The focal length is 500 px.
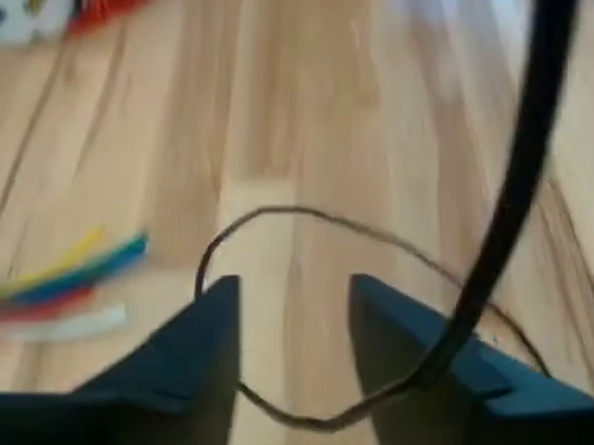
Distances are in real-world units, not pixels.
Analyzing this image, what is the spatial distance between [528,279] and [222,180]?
15.3 centimetres

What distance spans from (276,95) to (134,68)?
102 mm

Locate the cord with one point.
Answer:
(520, 165)

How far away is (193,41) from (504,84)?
19.6cm

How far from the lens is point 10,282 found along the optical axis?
0.234m

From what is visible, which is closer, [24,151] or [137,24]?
[24,151]

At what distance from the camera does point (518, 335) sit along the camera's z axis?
219 mm

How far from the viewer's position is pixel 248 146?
11.07 inches

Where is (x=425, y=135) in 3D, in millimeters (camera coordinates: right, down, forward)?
(68, -47, 278)

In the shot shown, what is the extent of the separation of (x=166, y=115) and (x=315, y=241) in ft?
0.412

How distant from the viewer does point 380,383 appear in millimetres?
89

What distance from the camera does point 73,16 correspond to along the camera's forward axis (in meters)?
0.345

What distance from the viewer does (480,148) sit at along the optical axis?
0.891 feet

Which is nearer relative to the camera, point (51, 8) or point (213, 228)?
point (213, 228)

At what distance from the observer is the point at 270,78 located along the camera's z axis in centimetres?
30.9

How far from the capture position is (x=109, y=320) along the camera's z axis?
22.6 cm

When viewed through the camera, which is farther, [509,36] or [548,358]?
[509,36]

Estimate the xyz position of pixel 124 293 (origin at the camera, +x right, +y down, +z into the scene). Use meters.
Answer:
(-0.084, 0.035, 0.236)
